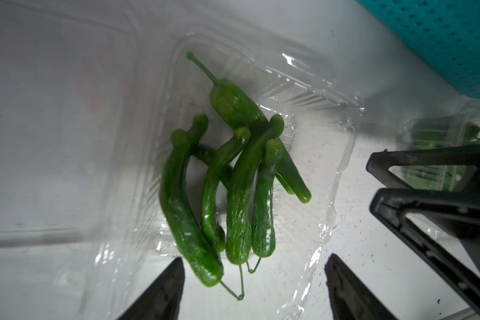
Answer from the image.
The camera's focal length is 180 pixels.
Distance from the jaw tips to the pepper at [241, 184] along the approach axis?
3.8 cm
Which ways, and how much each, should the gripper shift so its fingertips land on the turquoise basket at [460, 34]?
right: 16.6 cm, up: 10.6 cm, forward: 11.1 cm
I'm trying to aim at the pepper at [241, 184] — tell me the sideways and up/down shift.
left: 0.7 cm, up: 2.2 cm
